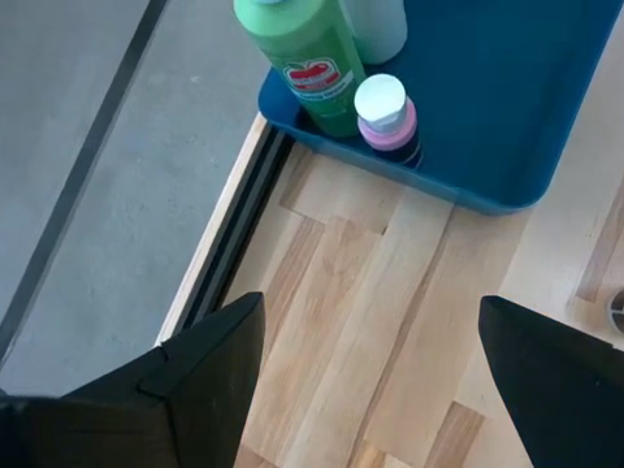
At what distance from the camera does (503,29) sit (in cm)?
30.4

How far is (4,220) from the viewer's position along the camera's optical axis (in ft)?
5.156

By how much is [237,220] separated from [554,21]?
0.275 m

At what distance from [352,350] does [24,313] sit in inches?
61.53

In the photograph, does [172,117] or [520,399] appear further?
[172,117]

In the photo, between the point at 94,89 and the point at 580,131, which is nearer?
the point at 580,131

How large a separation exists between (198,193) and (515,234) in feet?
3.860

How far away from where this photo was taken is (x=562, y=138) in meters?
0.220

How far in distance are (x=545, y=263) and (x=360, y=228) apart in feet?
0.422

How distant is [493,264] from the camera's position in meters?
0.281

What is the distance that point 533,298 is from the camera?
270 mm

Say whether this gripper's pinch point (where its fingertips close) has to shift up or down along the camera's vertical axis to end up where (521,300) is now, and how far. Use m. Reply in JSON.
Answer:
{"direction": "down", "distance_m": 0.025}

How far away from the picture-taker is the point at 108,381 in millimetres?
64

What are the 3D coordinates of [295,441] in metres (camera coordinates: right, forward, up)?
(-0.011, 0.304, -0.150)

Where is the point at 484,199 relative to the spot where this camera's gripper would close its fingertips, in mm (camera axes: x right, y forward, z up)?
(79, 118, 39)

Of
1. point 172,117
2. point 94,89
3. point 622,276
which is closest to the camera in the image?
point 622,276

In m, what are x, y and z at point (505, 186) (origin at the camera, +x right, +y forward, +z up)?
(0.135, 0.287, 0.033)

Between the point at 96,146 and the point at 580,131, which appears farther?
the point at 96,146

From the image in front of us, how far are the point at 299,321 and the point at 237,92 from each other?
1.179m

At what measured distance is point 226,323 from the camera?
0.286 feet

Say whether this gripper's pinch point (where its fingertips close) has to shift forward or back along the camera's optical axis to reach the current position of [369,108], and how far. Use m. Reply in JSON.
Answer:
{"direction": "forward", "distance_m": 0.109}

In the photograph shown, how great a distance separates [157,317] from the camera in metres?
1.317

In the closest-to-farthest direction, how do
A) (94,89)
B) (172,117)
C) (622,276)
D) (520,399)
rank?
(520,399)
(622,276)
(172,117)
(94,89)

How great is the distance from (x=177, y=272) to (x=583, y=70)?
124.1 cm

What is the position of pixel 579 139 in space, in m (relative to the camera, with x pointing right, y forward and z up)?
(0.183, 0.277, 0.064)

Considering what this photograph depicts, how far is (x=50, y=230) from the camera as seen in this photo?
1498mm

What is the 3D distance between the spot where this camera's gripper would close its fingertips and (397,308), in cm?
19.6
